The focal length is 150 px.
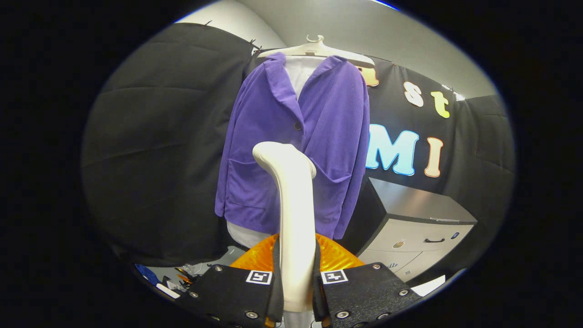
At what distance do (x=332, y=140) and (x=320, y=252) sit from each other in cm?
27.7

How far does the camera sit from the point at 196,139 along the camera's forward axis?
0.713 meters

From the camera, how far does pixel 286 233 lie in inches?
4.30

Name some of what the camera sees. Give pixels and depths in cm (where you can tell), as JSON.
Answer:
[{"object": "garment steamer", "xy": [294, 214], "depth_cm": 11.8}, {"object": "white hanger", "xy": [319, 49]}, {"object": "purple jacket", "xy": [325, 130], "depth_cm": 31.7}]

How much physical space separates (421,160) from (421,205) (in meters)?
0.566

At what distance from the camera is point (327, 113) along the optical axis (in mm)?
309

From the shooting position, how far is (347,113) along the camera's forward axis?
0.313m

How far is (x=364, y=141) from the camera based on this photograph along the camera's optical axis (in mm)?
331

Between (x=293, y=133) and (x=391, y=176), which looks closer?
(x=293, y=133)

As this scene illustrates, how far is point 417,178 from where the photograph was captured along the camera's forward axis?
0.739 metres

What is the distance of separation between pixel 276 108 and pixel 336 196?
0.908 feet

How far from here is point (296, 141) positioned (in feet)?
1.065

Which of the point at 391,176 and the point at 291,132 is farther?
the point at 391,176

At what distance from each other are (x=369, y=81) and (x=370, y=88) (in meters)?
0.069

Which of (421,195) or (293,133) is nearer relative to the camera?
(293,133)

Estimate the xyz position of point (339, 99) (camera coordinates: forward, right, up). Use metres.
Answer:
(0.306, 0.101, 0.190)

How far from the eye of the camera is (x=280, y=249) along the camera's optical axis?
0.102m

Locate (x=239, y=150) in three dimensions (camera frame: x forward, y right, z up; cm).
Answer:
(36.1, -14.6, 5.8)
